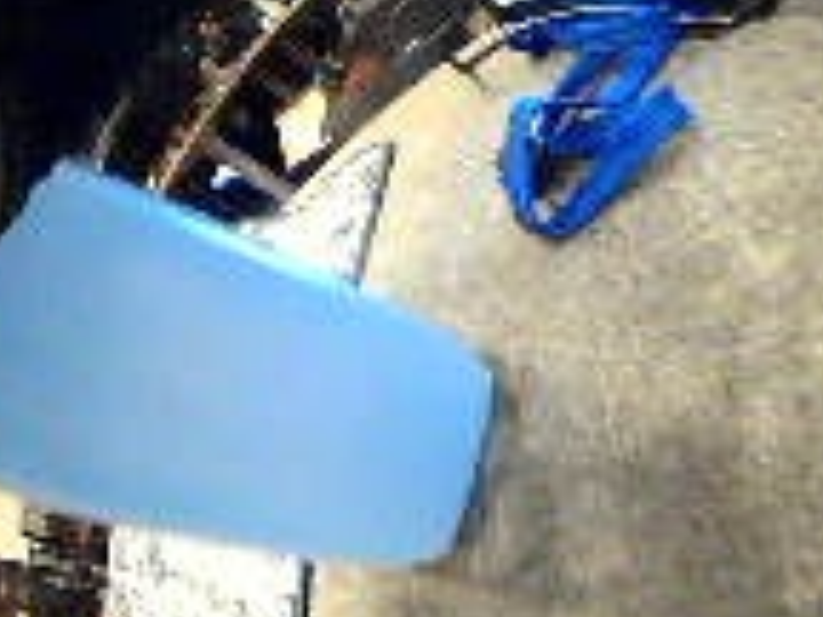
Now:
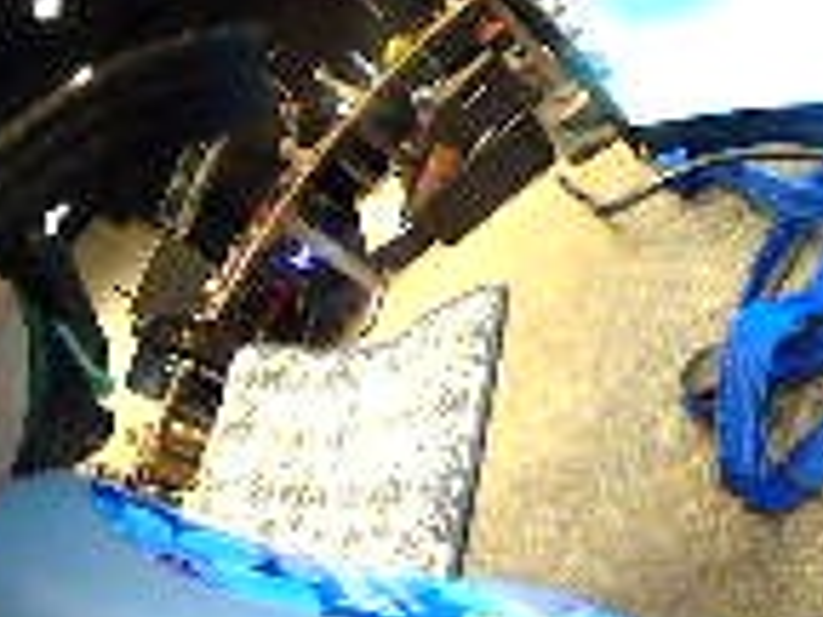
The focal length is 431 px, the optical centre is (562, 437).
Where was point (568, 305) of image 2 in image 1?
[439, 146]
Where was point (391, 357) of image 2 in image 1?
[297, 220]
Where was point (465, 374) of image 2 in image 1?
[354, 207]
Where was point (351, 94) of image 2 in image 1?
[274, 8]
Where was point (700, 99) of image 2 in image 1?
out of view
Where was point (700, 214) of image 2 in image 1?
[543, 67]
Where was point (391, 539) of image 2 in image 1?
hidden
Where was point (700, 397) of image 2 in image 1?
[509, 171]
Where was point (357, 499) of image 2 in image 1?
hidden
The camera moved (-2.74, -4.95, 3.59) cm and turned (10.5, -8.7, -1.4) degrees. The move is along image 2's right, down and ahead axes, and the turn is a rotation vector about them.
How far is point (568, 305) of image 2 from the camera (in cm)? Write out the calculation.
Same point in image 1: (439, 146)
Lens distortion: too large to triangulate
Estimated depth ≈ 15.7 cm
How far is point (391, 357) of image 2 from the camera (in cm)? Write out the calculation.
Same point in image 1: (297, 220)
Lens distortion: too large to triangulate
Estimated depth ≈ 22.3 cm
